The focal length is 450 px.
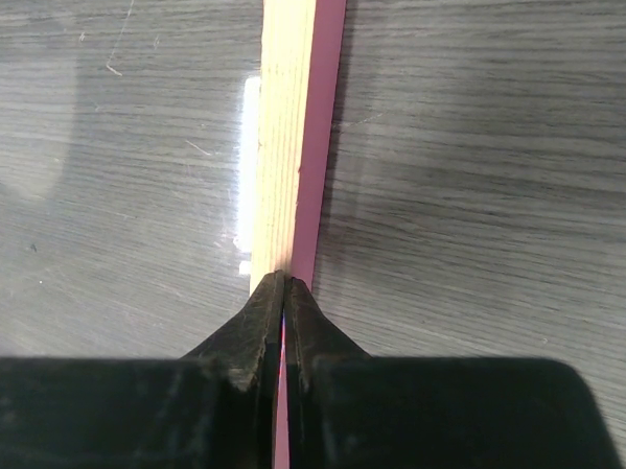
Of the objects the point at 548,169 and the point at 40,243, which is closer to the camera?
the point at 548,169

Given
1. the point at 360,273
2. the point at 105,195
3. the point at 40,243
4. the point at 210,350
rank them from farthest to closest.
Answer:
1. the point at 40,243
2. the point at 105,195
3. the point at 360,273
4. the point at 210,350

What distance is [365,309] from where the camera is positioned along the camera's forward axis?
16.6 centimetres

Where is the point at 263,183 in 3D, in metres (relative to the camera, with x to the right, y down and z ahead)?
(-0.015, -0.016, 0.139)

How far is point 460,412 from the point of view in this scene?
0.107 feet

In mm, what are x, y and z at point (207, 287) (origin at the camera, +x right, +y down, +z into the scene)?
(-47, 24, 198)

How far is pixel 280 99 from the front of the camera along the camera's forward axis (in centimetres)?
12.6

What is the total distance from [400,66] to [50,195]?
188mm

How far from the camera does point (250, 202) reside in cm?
17.0

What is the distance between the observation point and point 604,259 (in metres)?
0.125

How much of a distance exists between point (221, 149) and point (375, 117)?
0.199 feet

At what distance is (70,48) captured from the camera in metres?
0.180

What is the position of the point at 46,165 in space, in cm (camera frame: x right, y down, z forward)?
(-13.2, -3.4, 21.6)

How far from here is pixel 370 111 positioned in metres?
0.137

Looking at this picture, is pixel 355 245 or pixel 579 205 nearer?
pixel 579 205

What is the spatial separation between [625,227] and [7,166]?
270 millimetres

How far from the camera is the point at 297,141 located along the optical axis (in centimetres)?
13.0

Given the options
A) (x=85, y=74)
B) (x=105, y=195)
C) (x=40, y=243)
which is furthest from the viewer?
(x=40, y=243)

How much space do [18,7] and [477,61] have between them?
187mm

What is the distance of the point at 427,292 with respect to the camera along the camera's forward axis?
0.152 meters

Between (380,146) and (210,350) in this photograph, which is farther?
(380,146)

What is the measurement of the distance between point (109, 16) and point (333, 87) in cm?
9.6

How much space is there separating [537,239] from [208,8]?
12.5 centimetres
